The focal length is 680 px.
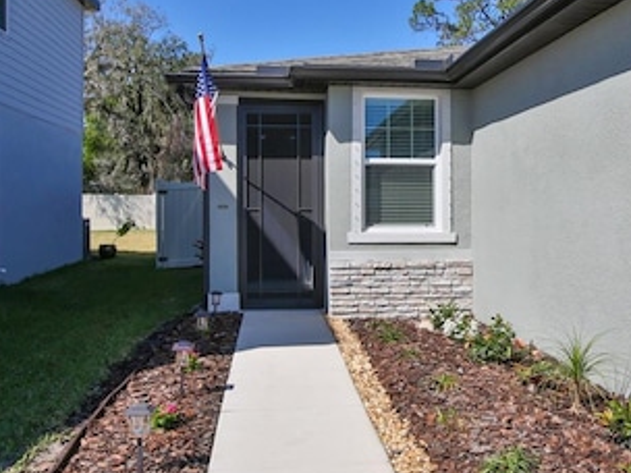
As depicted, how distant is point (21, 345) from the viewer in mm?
7349

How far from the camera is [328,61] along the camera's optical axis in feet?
27.8

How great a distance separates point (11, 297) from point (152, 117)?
22.2 meters

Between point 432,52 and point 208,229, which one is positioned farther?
point 432,52

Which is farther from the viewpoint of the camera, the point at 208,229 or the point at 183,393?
the point at 208,229

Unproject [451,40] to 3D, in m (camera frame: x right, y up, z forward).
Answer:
(5.25, 7.57, 25.29)

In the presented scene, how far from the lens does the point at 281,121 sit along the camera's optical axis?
8.91 meters

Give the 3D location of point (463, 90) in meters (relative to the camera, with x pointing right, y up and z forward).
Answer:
(1.84, 1.81, 8.15)

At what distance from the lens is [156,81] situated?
31.1 meters

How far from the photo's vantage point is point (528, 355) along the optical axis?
6374 mm

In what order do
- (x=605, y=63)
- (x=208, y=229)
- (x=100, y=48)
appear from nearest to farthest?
(x=605, y=63) < (x=208, y=229) < (x=100, y=48)

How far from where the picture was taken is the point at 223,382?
5.87m

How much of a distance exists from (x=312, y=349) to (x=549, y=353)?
7.54ft

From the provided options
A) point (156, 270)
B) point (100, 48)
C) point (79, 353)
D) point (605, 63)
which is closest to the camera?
point (605, 63)

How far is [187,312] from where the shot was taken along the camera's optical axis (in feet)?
29.8

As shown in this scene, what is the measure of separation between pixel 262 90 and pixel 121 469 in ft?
18.2

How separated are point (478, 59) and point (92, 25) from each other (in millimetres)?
27688

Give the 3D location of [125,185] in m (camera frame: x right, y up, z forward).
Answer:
(-8.51, 2.41, 32.20)

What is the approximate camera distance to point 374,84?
805 cm

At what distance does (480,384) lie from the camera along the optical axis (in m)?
5.47

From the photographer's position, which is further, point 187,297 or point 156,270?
point 156,270

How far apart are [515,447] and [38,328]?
19.5 feet

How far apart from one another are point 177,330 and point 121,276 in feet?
18.9
